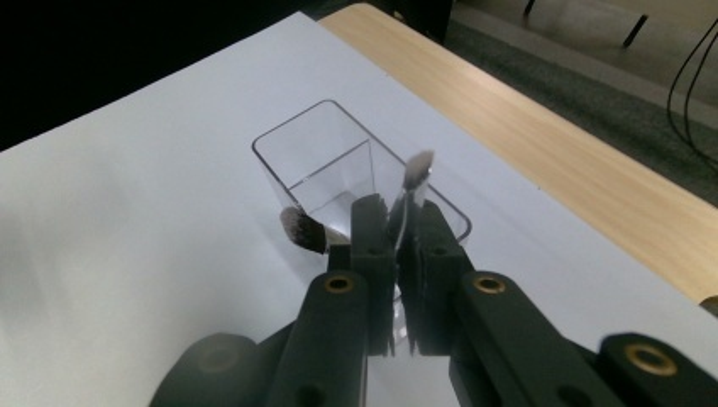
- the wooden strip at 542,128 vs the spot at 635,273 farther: The wooden strip at 542,128
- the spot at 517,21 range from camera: 1.56 m
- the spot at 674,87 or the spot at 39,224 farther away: The spot at 674,87
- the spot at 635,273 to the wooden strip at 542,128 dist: 0.17 m
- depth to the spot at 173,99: 0.42 m
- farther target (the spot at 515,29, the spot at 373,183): The spot at 515,29
